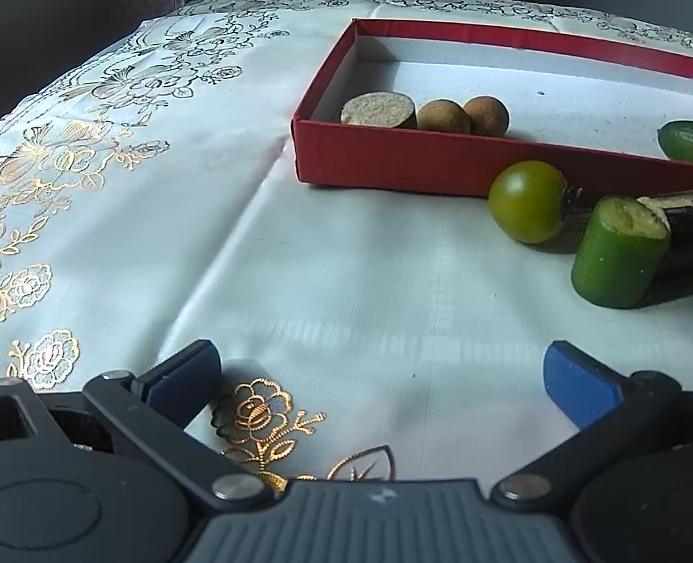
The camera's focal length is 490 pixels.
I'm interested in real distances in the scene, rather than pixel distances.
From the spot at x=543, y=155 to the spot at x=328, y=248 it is 4.0 inches.
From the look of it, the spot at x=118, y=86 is 13.9 inches from the camera.
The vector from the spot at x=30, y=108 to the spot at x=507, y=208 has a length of 15.5 inches.
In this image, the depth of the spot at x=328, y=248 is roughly 7.9 inches.
